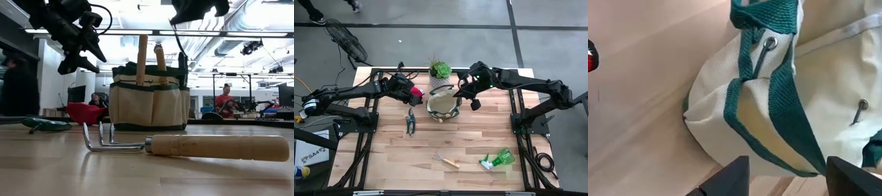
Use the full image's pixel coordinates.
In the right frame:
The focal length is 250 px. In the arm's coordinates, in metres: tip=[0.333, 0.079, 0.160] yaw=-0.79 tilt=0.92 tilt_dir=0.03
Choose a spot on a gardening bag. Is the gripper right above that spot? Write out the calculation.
Gardening bag: at (826, 86)
Going straight down, the gripper lands at: (661, 184)
Offset right in the picture ~ 0.131 m
Offset up in the picture ~ 0.102 m
Picture right, in the arm's axes = (cos(yaw), sin(yaw)) = (cos(-0.79), sin(-0.79)) = (0.704, -0.710)
Picture up, in the arm's axes = (-sin(yaw), cos(yaw)) = (0.710, 0.704)
Move = offset right * picture right + offset up * picture up = 0.131 * (0.704, -0.710) + 0.102 * (0.710, 0.704) = (0.165, -0.021) m
New position = tip + move = (0.333, 0.079) + (0.165, -0.021) = (0.498, 0.058) m
Length of the move = sqrt(0.165**2 + (-0.021)**2) = 0.166 m
Lined up (within 0.02 m)? 0.166 >= 0.02, so no
